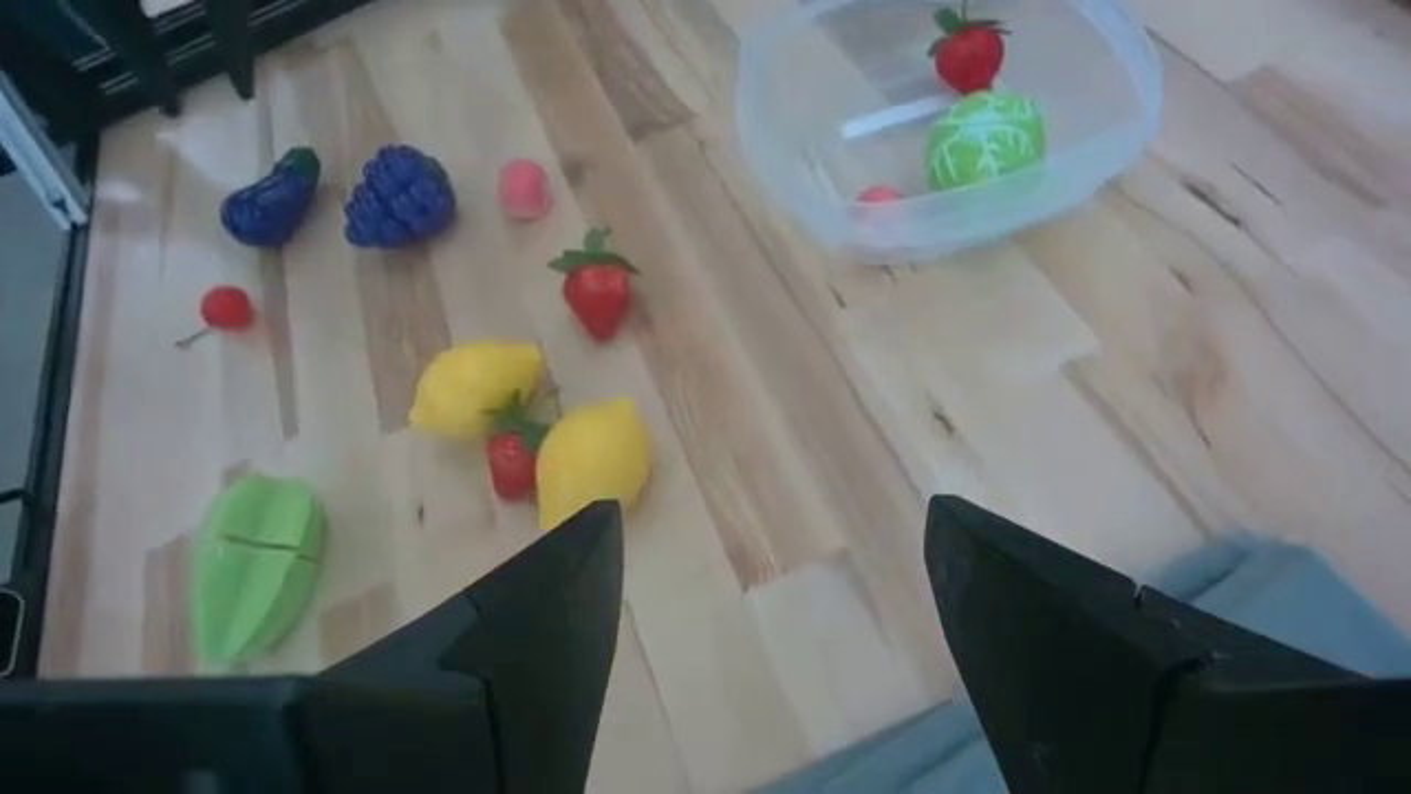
Operator: What's your best estimate of how long the green toy vegetable at [261, 530] is?
Robot: About 0.074 m
Operator: What depth would a depth sensor at the camera report for the small red strawberry at [516, 433]?
Robot: About 0.301 m
Operator: Can you estimate how far the green toy vegetable at [261, 530] is from the small red strawberry at [516, 433]?
Robot: About 0.116 m
Operator: Report the depth value at the green toy vegetable at [261, 530].
Robot: About 0.301 m
